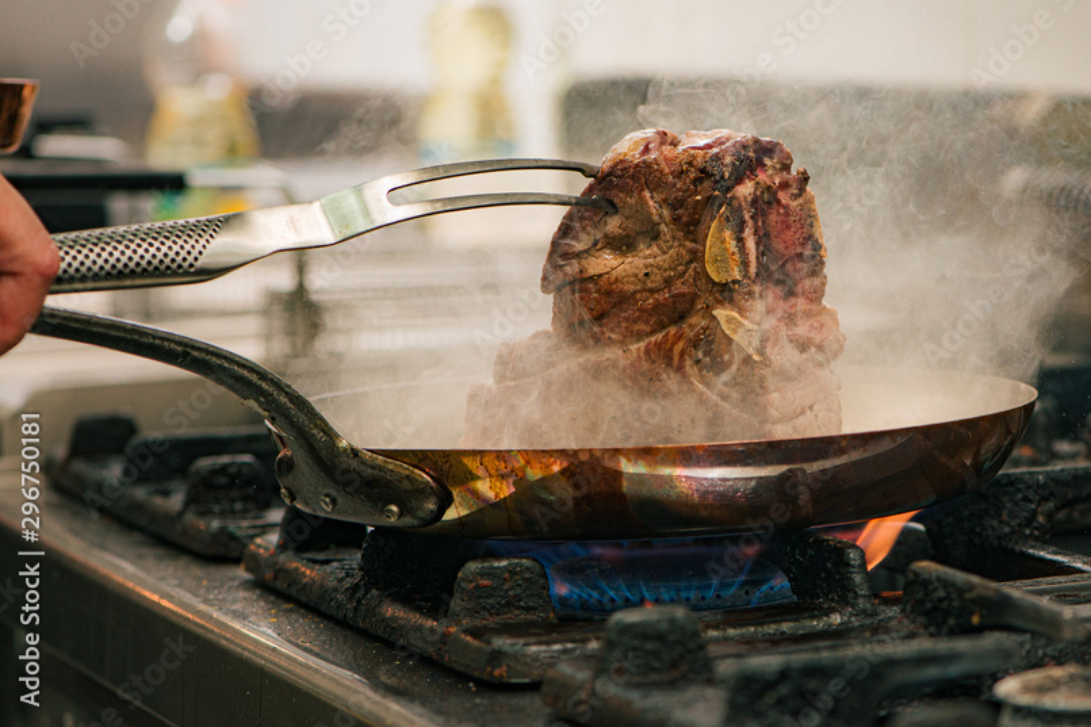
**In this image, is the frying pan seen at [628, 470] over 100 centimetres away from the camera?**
No

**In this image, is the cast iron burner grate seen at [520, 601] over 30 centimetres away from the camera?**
Yes

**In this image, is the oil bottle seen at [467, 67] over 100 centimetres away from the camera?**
Yes

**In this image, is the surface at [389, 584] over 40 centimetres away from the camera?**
Yes

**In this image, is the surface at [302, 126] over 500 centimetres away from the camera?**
No

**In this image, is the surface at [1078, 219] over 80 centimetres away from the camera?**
Yes

